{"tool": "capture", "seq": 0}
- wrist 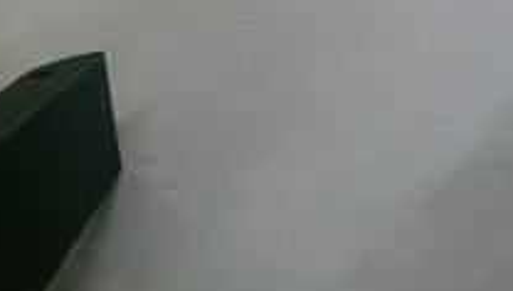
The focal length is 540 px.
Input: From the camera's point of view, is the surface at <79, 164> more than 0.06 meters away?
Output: Yes.
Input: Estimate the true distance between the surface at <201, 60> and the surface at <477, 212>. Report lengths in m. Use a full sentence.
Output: A string stretched from the surface at <201, 60> to the surface at <477, 212> would measure 0.061 meters.
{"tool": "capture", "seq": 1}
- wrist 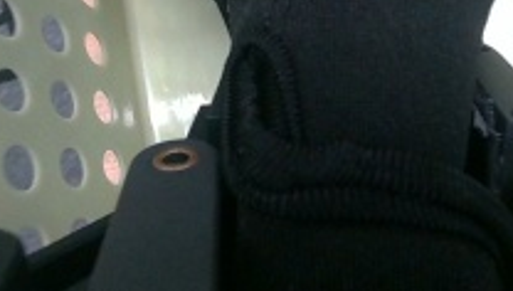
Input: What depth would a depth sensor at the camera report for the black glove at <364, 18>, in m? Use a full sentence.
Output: Seen from the camera, the black glove at <364, 18> lies at a depth of 0.073 meters.
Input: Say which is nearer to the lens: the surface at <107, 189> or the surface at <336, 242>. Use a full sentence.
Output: In this photo, of the surface at <107, 189> and the surface at <336, 242>, the one closer to the camera is the surface at <336, 242>.
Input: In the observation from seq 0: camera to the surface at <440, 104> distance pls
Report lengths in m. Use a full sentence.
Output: The estimated depth of the surface at <440, 104> from the camera is 0.102 meters.
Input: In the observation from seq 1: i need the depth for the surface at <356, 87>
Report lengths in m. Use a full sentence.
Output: Measured from the camera, the surface at <356, 87> is 0.072 meters away.
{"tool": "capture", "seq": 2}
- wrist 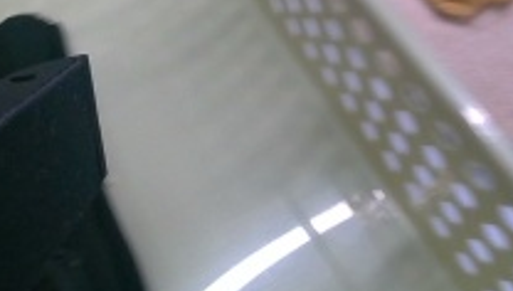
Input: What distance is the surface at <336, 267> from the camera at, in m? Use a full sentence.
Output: In camera coordinates, the surface at <336, 267> has a depth of 0.206 meters.
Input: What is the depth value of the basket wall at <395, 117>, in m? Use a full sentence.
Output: The z-distance from the camera to the basket wall at <395, 117> is 0.177 meters.
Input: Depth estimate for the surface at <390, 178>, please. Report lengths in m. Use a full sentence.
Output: In camera coordinates, the surface at <390, 178> has a depth of 0.208 meters.
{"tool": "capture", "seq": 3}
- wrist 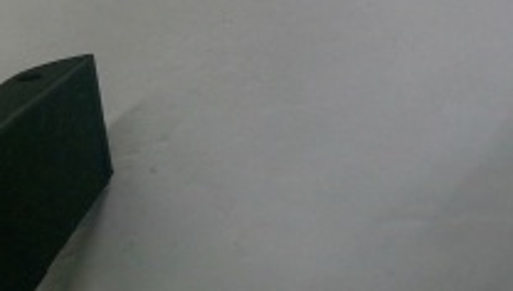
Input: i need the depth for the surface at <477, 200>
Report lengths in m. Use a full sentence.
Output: The distance from the camera to the surface at <477, 200> is 0.094 meters.
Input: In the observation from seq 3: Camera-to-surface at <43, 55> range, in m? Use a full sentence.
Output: In camera coordinates, the surface at <43, 55> has a depth of 0.113 meters.
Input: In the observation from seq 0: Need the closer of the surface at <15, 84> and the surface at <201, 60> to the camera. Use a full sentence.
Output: Between the surface at <15, 84> and the surface at <201, 60>, the one that comes first in depth is the surface at <15, 84>.
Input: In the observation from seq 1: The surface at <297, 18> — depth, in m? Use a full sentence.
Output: Along the camera's viewing axis, the surface at <297, 18> is 0.074 meters out.
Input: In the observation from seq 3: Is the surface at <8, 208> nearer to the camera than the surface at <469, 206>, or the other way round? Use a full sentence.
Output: Of the surface at <469, 206> and the surface at <8, 208>, the one in front from the camera's view is the surface at <8, 208>.
